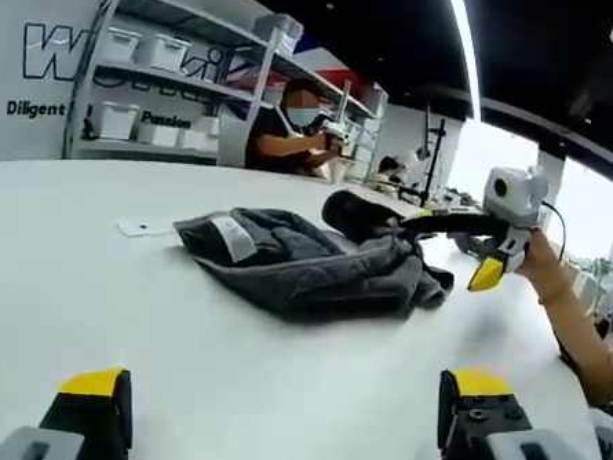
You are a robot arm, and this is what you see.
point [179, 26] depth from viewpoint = 76 inches
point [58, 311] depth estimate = 6 inches
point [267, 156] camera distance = 57 inches
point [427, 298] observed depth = 13 inches
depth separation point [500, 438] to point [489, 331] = 10 inches
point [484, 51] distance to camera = 111 inches
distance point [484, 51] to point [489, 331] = 165 inches
